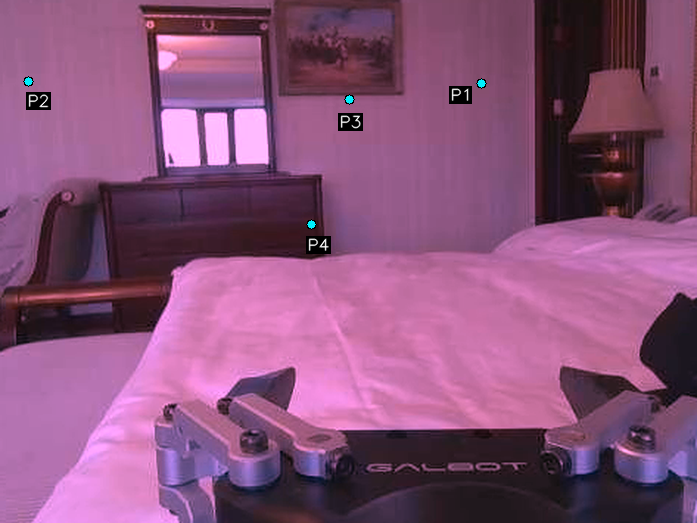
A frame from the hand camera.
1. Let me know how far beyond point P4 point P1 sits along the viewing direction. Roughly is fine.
0.5 m
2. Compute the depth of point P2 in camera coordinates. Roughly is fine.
3.4 m
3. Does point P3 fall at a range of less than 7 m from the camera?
yes
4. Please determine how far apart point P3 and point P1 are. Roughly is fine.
0.9 m
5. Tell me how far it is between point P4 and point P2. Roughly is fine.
1.8 m
